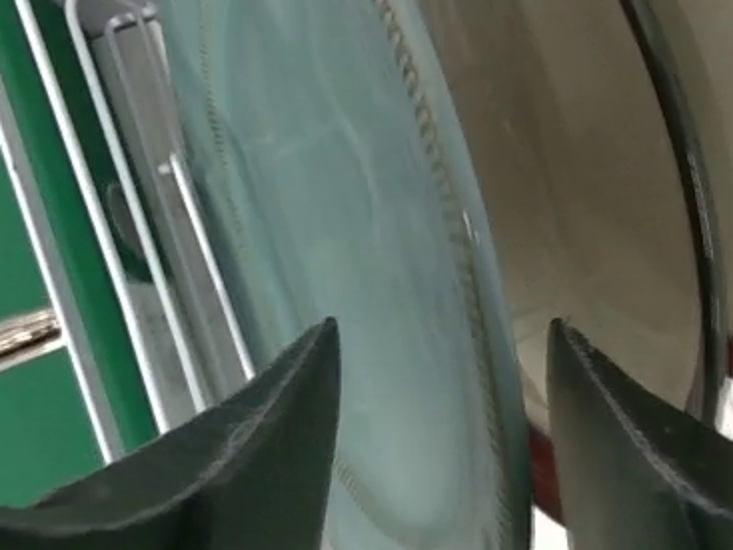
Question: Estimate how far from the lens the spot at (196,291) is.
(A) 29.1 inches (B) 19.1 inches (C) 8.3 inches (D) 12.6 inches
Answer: (D) 12.6 inches

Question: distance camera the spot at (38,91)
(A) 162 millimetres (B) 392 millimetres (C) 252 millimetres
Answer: (C) 252 millimetres

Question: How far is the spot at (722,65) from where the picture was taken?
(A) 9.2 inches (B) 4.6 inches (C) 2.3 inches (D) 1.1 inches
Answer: (A) 9.2 inches

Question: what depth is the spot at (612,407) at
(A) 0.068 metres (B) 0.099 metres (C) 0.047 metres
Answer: (B) 0.099 metres

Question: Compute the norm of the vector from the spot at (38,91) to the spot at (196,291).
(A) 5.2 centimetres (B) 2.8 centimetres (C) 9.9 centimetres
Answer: (C) 9.9 centimetres

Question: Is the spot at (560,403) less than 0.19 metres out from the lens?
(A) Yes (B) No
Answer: (A) Yes

